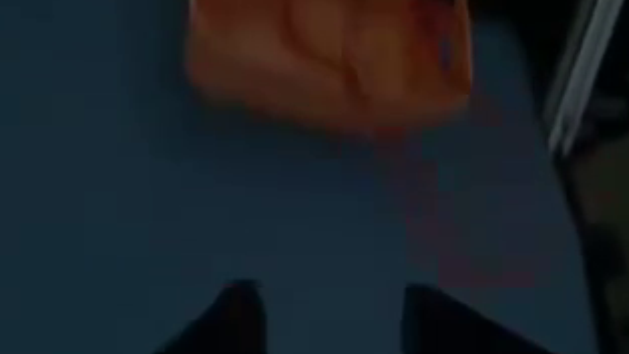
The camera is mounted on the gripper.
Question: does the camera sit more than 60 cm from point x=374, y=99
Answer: No.

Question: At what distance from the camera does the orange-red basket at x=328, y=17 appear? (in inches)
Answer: 15.9 in.

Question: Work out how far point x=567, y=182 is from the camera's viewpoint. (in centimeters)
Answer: 43.6 cm.

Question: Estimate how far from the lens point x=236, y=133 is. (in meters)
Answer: 0.356 m.

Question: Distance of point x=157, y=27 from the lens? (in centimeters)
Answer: 36.6 cm.

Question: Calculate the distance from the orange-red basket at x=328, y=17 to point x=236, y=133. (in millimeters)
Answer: 103 mm.

